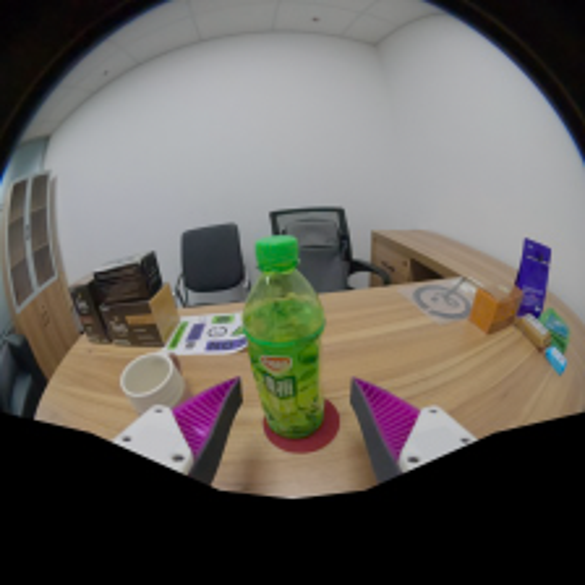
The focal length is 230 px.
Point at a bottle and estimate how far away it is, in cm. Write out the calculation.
Location: (285, 335)
Endpoints: (246, 336), (319, 336)
Span in pixels = 319 - 246 = 73 px
Real span: about 5.2 cm
Depth = focal length * real span / span in pixels = 230 * 5.2 / 73 = 16.4 cm
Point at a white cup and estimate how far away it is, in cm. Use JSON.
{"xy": [152, 377], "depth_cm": 23.8}
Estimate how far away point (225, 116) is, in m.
1.174
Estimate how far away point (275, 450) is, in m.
0.199
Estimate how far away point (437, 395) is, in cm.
23.3
